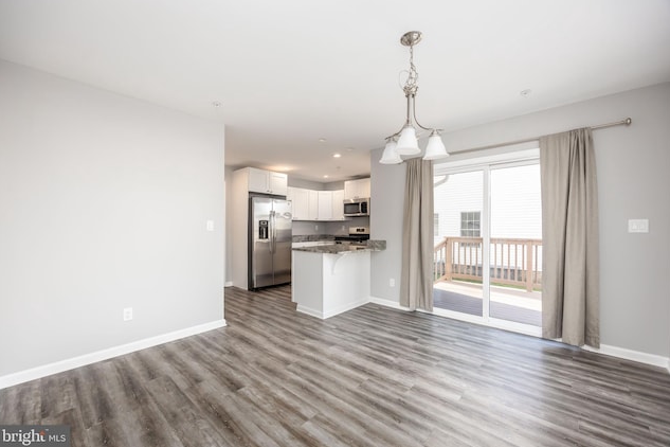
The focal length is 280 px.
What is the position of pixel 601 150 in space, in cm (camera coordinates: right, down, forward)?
(269, -73, 277)

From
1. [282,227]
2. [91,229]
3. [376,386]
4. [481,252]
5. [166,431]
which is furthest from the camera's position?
[282,227]

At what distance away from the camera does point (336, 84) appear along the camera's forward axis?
2.57 m

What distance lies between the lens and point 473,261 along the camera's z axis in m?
3.75

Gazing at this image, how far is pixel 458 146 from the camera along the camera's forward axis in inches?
146

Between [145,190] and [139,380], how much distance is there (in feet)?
5.92

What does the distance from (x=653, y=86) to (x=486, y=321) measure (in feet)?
9.48

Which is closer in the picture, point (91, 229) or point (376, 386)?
point (376, 386)

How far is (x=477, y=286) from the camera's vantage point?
12.2ft

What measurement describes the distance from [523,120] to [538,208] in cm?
104

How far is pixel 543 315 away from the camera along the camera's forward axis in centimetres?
306

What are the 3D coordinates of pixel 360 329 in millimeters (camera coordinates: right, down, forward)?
(316, 1314, 3413)

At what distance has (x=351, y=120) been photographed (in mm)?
3415

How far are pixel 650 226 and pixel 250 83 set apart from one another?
12.9ft

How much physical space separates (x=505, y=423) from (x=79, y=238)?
3.70 m

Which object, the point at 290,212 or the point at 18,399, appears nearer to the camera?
the point at 18,399

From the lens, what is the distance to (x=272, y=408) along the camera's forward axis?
6.35ft

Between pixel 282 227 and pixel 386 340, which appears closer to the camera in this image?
pixel 386 340

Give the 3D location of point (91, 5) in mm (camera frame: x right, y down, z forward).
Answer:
(-1462, -1307, 1663)

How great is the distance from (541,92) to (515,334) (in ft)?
8.71

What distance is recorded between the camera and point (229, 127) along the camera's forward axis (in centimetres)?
366

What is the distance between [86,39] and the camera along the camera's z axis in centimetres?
196

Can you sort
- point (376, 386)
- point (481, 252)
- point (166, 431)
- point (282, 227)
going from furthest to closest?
point (282, 227), point (481, 252), point (376, 386), point (166, 431)
